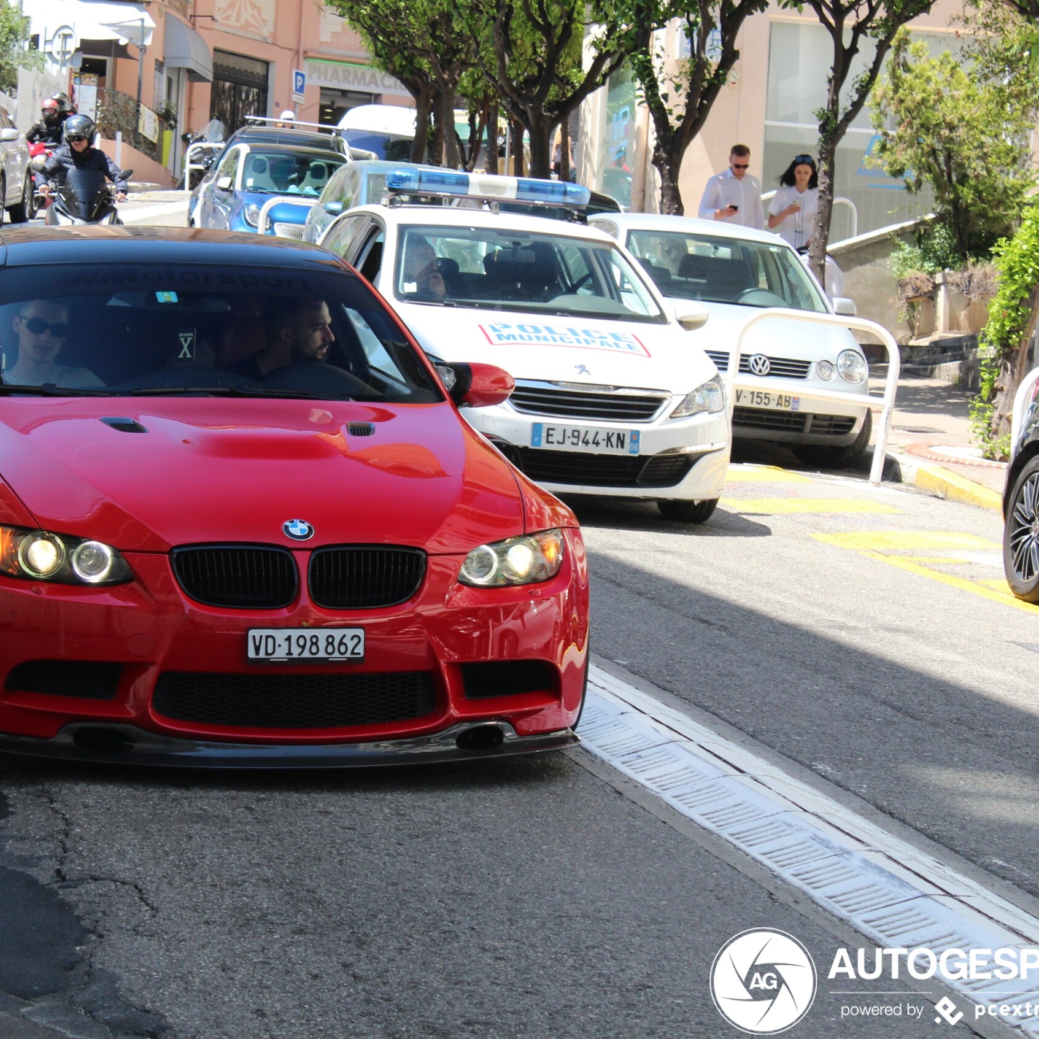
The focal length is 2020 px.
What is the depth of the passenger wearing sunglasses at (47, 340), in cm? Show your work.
Edge pixels: (3, 381), (104, 382)
Physical size ≈ 32.3 cm
Apparent size = √((104 - 3)² + (382 - 381)²) = 101 px
Distance = focal length · physical size / apparent size = 2020 · 32.3 / 101 = 646.0 cm
